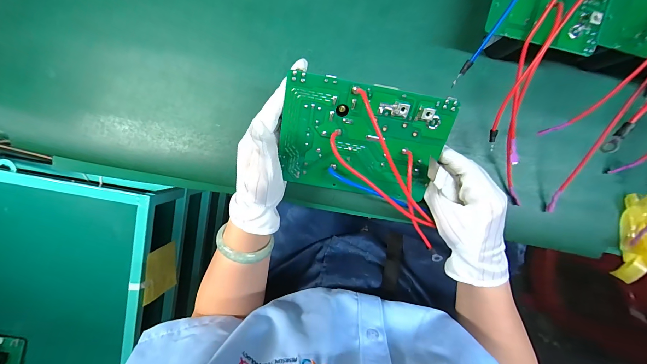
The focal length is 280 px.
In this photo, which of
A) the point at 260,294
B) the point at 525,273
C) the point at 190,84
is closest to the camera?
the point at 190,84

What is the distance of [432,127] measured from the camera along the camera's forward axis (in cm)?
26.4

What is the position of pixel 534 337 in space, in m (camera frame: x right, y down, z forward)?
(0.895, 0.662, 1.180)

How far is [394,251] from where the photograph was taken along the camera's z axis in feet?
1.525

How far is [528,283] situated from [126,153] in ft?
4.199

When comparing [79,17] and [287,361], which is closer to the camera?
[287,361]

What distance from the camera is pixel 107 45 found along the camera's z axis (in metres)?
0.338

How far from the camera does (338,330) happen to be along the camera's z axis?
28.2 centimetres

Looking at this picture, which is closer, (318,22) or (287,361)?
(287,361)

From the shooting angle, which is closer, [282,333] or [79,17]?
[282,333]

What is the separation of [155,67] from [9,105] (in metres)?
0.190

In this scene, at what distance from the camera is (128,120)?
13.49 inches

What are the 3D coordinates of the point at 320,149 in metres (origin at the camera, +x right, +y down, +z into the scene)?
(-0.003, -0.033, 0.278)

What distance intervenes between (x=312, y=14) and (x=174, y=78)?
18.4 cm

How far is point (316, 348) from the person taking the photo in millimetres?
257

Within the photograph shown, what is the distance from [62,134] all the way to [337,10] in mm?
369

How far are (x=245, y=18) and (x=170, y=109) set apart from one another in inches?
5.61

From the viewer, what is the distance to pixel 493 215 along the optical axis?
26.8 cm

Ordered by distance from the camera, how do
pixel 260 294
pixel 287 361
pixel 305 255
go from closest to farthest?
pixel 287 361, pixel 260 294, pixel 305 255

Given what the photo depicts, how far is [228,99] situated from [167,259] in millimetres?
396

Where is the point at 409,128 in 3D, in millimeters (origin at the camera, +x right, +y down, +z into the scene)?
(83, -52, 266)

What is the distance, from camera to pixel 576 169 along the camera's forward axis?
0.307 meters

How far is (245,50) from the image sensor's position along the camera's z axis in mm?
335
